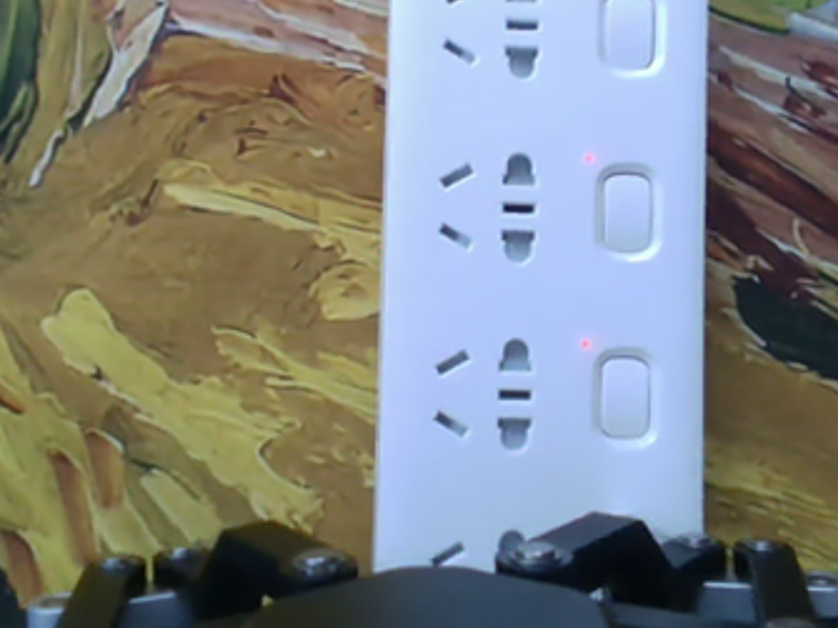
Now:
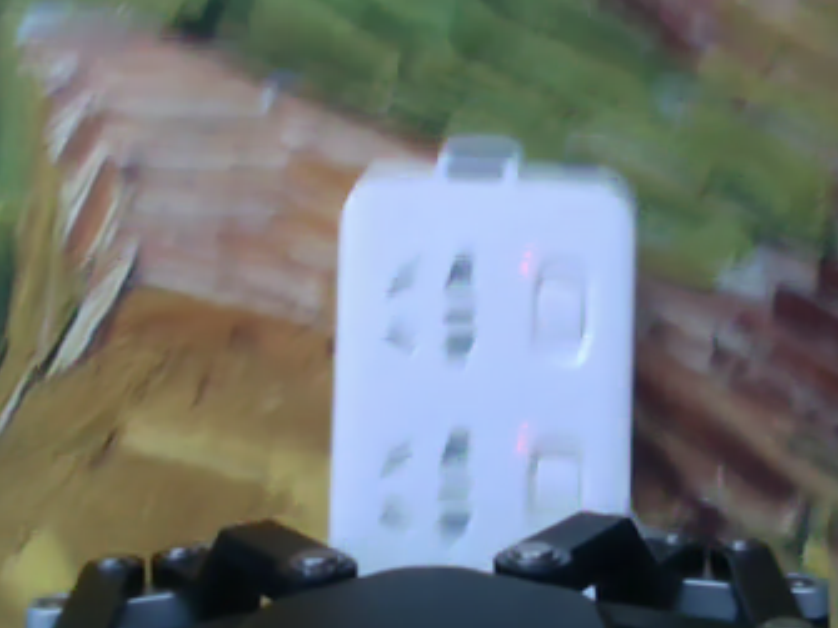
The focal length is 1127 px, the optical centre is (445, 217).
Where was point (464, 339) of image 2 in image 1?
[527, 55]
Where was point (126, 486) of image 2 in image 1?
[169, 238]
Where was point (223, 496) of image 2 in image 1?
[273, 249]
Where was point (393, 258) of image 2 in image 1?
out of view
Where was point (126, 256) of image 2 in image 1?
[158, 3]
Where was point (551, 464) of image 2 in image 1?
[621, 185]
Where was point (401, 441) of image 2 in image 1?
[460, 162]
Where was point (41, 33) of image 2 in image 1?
out of view
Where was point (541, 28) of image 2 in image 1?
out of view
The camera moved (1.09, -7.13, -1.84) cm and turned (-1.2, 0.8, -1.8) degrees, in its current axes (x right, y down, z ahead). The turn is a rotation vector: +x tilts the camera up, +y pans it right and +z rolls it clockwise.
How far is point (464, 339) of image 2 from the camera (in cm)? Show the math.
Same point in image 1: (527, 55)
Lens distortion: small
Without the rotation = (527, 55) rotated by (1.2, -0.8, 1.8) degrees = (517, 33)
Disparity in y = 33 - 339 = -306 px
Pixels from centre = 33 - 217 = -184 px
Depth = (focal length * move down - pixels from centre * move ahead) / disparity = (1127 * (-7.13) - (-184) * (-1.84)) / (-306) = (-8035.51 - 338.56) / (-306) = -8374.07 / (-306) = 27.4 cm
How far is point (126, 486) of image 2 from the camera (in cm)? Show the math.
Same point in image 1: (169, 238)
Lens distortion: small
Without the rotation = (169, 238) rotated by (1.2, -0.8, 1.8) degrees = (152, 205)
Disparity in y = 205 - 486 = -281 px
Pixels from centre = 205 - 217 = -12 px
Depth = (focal length * move down - pixels from centre * move ahead) / disparity = (1127 * (-7.13) - (-12) * (-1.84)) / (-281) = (-8035.51 - 22.08) / (-281) = -8057.59 / (-281) = 28.7 cm
